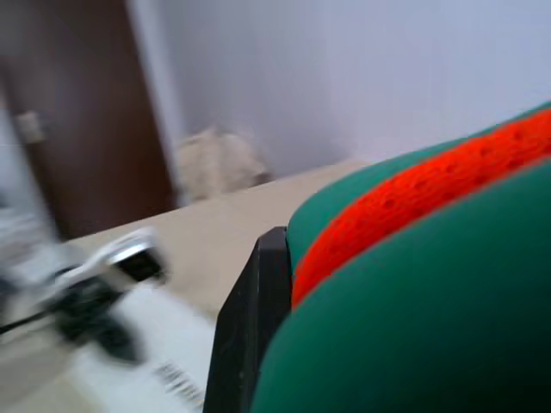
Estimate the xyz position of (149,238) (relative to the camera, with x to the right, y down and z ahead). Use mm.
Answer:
(-124, 33, 346)

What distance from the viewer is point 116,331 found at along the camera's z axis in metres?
0.295

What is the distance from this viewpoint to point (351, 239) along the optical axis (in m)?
0.071

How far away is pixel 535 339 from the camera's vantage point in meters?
0.052

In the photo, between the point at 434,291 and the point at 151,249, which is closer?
the point at 434,291

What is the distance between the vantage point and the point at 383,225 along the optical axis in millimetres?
67

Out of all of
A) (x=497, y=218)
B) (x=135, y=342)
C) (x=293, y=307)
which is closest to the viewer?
(x=497, y=218)

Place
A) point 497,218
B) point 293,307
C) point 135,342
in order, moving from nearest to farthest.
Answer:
point 497,218 → point 293,307 → point 135,342

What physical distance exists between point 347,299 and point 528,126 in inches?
1.70

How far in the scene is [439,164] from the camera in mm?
63

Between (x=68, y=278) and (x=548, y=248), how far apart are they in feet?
1.193

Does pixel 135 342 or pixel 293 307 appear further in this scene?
pixel 135 342

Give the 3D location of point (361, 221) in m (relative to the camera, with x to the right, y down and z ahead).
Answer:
(0.018, 0.003, 0.070)

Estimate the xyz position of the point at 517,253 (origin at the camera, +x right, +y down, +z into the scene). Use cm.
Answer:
(3.7, 0.7, 5.0)

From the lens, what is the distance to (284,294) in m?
0.087

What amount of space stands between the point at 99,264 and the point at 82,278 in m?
0.020

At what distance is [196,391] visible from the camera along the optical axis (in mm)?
256

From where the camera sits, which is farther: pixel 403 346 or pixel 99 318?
pixel 99 318

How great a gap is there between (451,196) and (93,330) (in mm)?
327

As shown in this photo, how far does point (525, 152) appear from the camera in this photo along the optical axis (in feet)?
0.174

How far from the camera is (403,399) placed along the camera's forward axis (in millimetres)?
55

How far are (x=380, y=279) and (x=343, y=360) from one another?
16 mm

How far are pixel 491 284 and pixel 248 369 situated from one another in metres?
0.053
